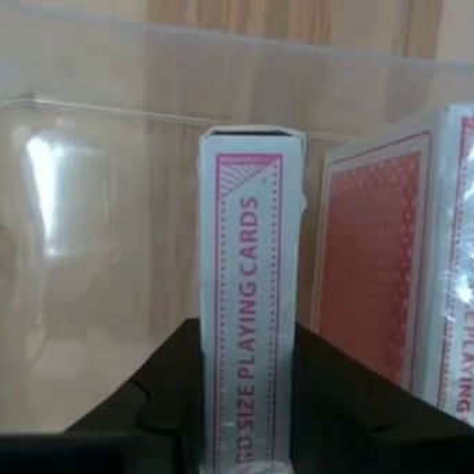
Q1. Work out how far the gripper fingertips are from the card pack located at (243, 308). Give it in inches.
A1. Distance is 1.2 in.

